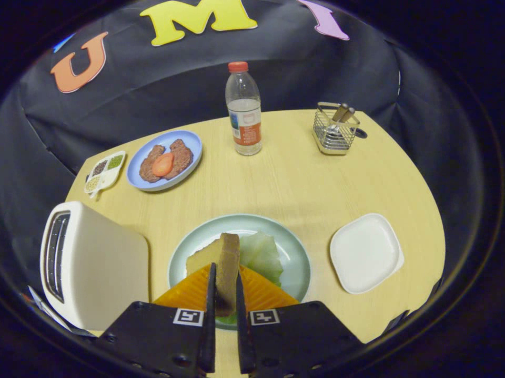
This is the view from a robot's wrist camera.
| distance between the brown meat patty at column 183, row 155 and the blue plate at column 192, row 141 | 61 millimetres. |
